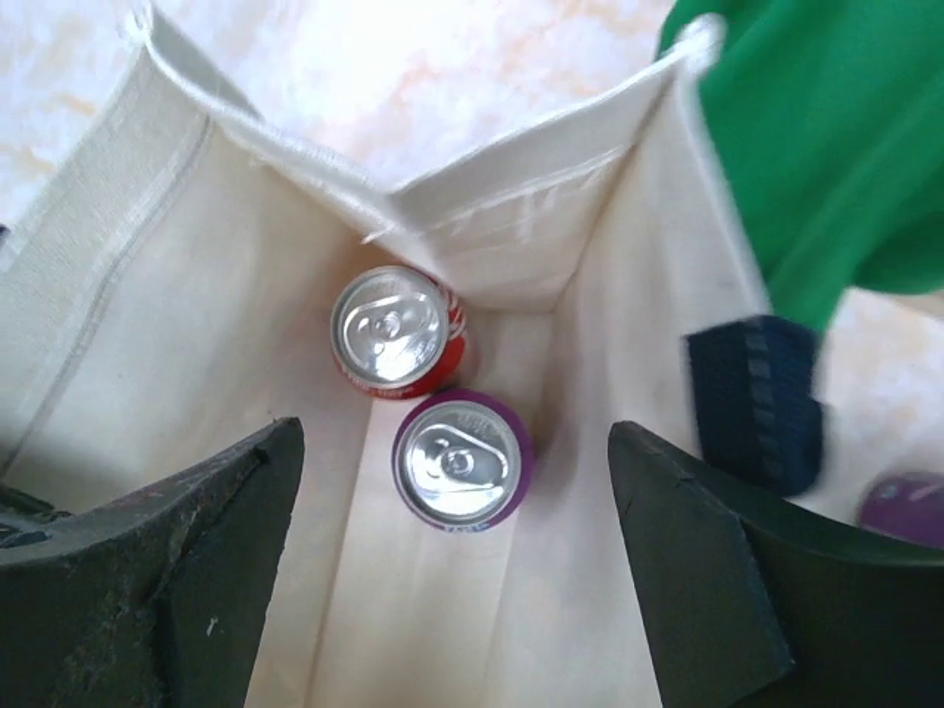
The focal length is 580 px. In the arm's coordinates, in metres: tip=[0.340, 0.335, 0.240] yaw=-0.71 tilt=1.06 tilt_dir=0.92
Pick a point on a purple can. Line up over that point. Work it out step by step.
Purple can: at (460, 459)
Where the gripper would land: (484, 449)
Error right in the picture: about -0.010 m
Error up in the picture: about -0.005 m
Picture right, in the arm's axes = (cos(yaw), sin(yaw)) = (cos(-0.71), sin(-0.71)) = (0.758, -0.652)
Picture up, in the arm's axes = (-sin(yaw), cos(yaw)) = (0.652, 0.758)
Move = error right * picture right + error up * picture up = -0.010 * (0.758, -0.652) + (-0.005) * (0.652, 0.758) = (-0.011, 0.003) m
Target = tip + move = (0.340, 0.335) + (-0.011, 0.003) = (0.329, 0.338) m
Distance to move = sqrt((-0.011)^2 + 0.003^2) = 0.011 m
Lined up already (within 0.02 m)? 0.011 < 0.02, so yes
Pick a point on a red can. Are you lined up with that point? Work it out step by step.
Red can: at (391, 332)
Where the gripper would land: (484, 449)
Error right in the picture: about -0.041 m
Error up in the picture: about 0.051 m
Picture right, in the arm's axes = (cos(yaw), sin(yaw)) = (cos(-0.71), sin(-0.71)) = (0.758, -0.652)
Picture up, in the arm's axes = (-sin(yaw), cos(yaw)) = (0.652, 0.758)
Move = error right * picture right + error up * picture up = -0.041 * (0.758, -0.652) + 0.051 * (0.652, 0.758) = (0.002, 0.065) m
Target = tip + move = (0.340, 0.335) + (0.002, 0.065) = (0.342, 0.400) m
Distance to move = sqrt(0.002^2 + 0.065^2) = 0.065 m
Lined up (within 0.02 m)? 0.065 >= 0.02, so no
